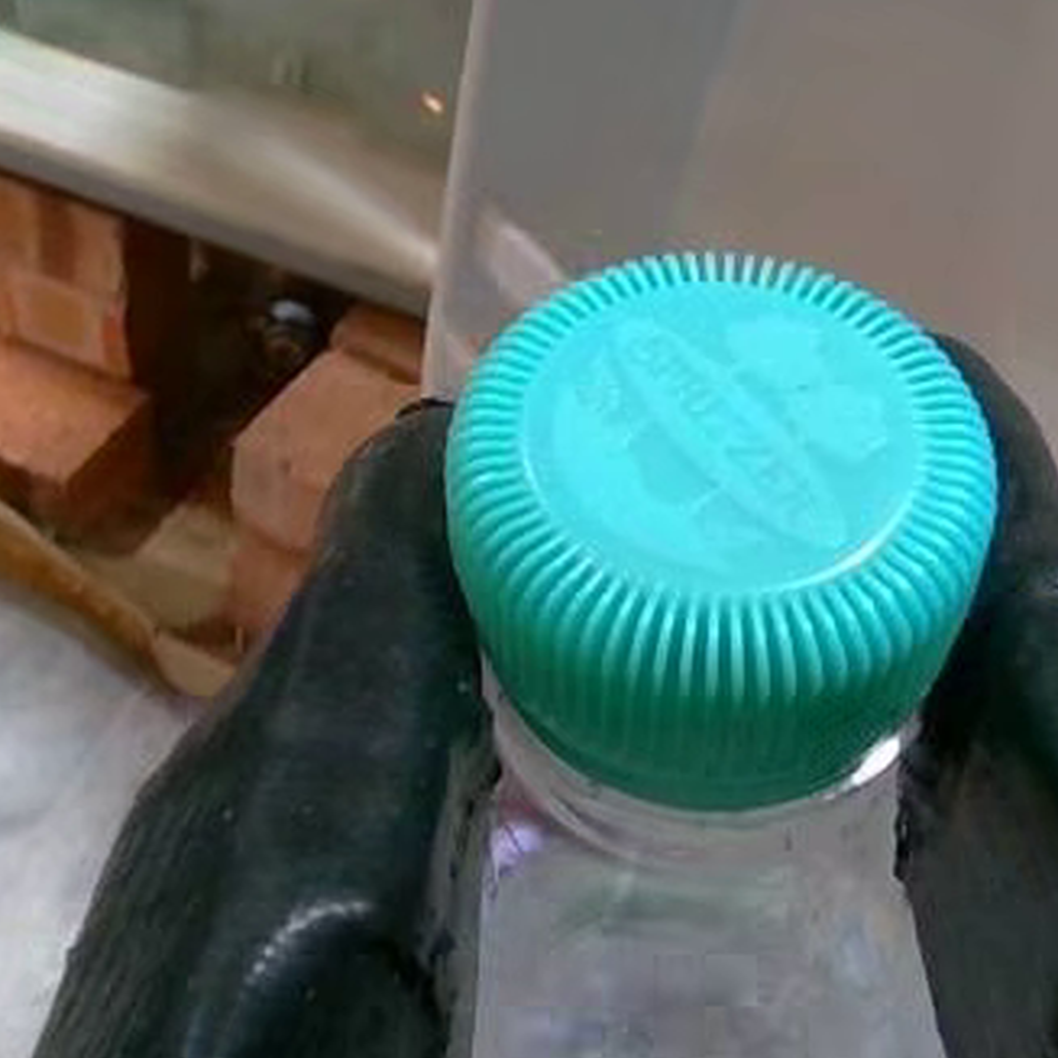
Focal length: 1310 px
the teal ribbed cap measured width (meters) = 0.029
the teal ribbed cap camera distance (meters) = 0.072
